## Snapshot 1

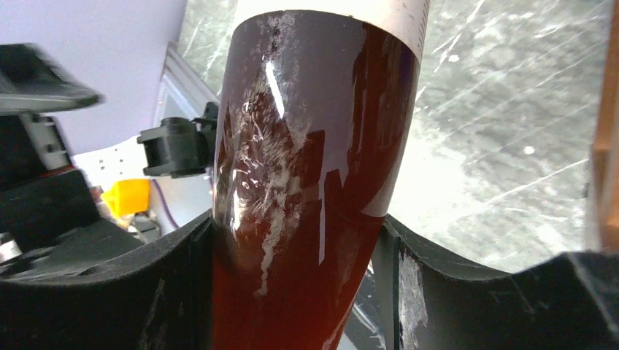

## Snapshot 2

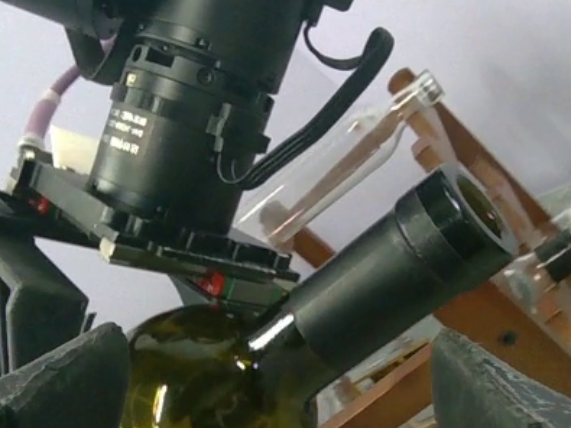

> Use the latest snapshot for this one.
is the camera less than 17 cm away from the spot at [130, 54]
No
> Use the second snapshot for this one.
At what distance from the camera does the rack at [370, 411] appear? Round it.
Looks like 30 cm.
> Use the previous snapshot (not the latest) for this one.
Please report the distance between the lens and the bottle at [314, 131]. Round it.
I'd say 9 cm.
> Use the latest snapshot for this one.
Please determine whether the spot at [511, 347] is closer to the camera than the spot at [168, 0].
No
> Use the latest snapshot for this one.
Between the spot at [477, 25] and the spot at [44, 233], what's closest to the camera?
The spot at [44, 233], by the look of it.
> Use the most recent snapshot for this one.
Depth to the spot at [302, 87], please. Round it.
About 88 cm from the camera.
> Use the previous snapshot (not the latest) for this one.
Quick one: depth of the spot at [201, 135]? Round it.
The camera is 50 cm from the spot at [201, 135].
